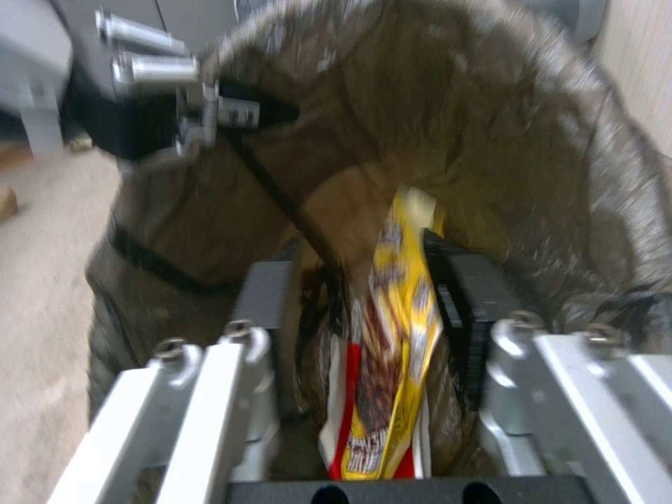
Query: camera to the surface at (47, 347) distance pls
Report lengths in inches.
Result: 28.2 inches.
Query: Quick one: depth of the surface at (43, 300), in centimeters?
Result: 81.1 centimeters.
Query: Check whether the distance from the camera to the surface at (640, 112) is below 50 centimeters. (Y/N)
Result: N.
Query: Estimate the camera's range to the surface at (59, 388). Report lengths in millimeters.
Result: 644 millimeters.
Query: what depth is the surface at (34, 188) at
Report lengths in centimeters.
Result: 127.2 centimeters.
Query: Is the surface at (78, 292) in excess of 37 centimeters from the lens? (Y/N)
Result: Y.
